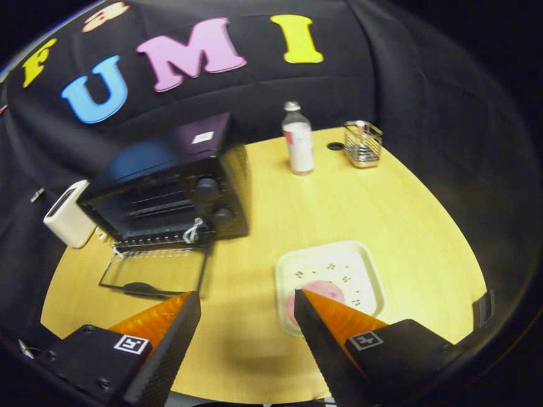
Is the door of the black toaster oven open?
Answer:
Yes, it's open.
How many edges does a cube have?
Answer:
A cube has 12 edges.
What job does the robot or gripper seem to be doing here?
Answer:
It seems to be reaching for the pink round item on the pale plate, perhaps to put it in the toaster oven.
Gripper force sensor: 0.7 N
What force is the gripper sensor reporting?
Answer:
The gripper force sensor reports 0.7 N.
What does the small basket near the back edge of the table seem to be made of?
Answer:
Metal wire.
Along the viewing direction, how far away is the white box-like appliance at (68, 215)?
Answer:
39.1 cm.
